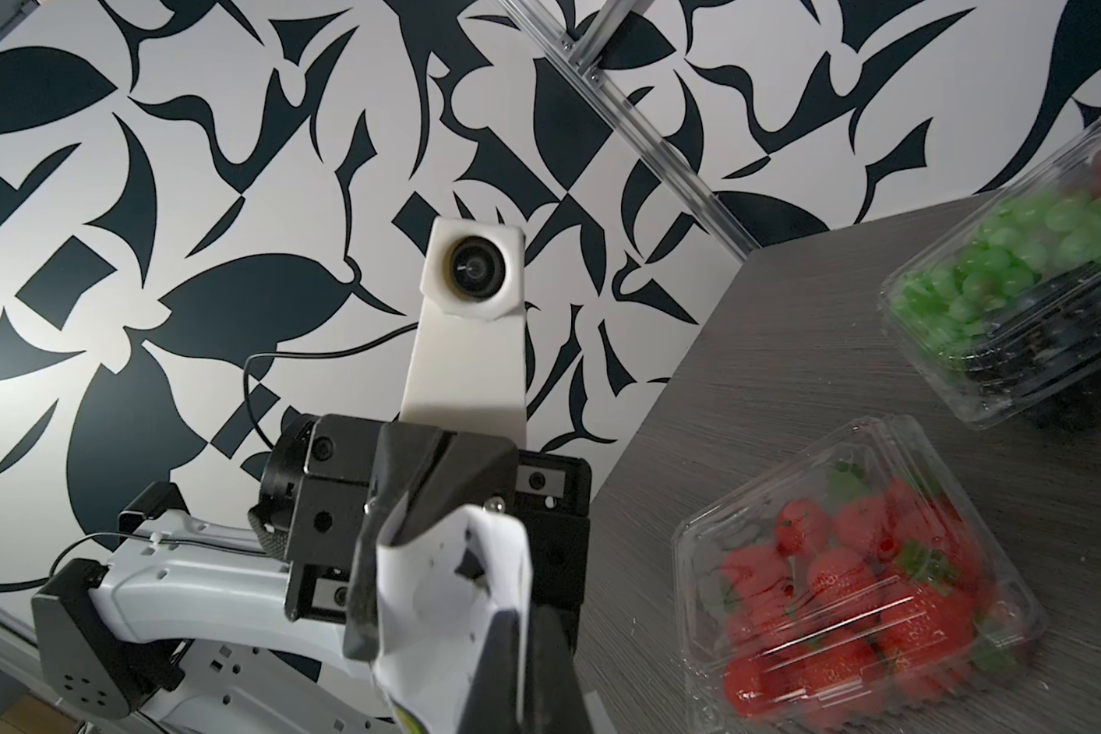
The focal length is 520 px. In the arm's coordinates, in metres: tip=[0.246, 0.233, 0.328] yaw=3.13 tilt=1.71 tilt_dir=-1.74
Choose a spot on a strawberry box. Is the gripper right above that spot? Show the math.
Strawberry box: at (862, 592)
Spot straight below the gripper: below the picture
Offset right in the picture ≈ 0.027 m
Offset up in the picture ≈ 0.188 m
Picture right, in the arm's axes = (cos(yaw), sin(yaw)) = (cos(3.13), sin(3.13)) = (-1.000, 0.012)
Picture up, in the arm's axes = (-sin(yaw), cos(yaw)) = (-0.012, -1.000)
Move = offset right * picture right + offset up * picture up = 0.027 * (-1.000, 0.012) + 0.188 * (-0.012, -1.000) = (-0.029, -0.188) m
Goal = tip + move = (0.246, 0.233) + (-0.029, -0.188) = (0.217, 0.045) m
Distance to move = sqrt((-0.029)^2 + (-0.188)^2) = 0.190 m
Lined up (within 0.02 m)? 0.190 >= 0.02, so no
